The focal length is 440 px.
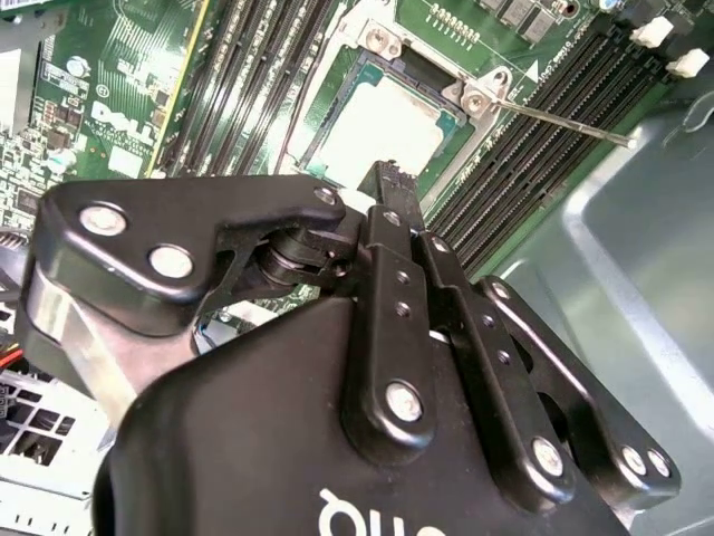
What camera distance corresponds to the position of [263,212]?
99 mm

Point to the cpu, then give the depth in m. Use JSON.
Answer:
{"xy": [374, 128], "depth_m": 0.186}

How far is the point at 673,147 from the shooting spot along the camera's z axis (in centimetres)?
17.7

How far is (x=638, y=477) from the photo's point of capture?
0.085 m

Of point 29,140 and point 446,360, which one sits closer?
point 446,360

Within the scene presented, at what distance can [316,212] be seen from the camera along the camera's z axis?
0.362ft

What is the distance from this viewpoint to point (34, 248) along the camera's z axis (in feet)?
0.231

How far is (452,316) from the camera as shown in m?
0.104

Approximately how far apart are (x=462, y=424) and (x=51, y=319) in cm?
7.3

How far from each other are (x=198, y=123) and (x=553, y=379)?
16.7cm

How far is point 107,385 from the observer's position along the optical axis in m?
0.068

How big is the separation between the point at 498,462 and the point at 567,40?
0.167 m

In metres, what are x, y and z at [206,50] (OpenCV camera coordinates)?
(-0.056, -0.081, 0.166)

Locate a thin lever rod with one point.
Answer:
(557, 120)

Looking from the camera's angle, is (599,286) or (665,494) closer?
(665,494)

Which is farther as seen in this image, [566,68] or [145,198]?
[566,68]

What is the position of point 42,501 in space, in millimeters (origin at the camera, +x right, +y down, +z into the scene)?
(-166, 126, 233)

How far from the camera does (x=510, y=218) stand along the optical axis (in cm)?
21.7

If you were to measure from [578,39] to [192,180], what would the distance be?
6.31 inches
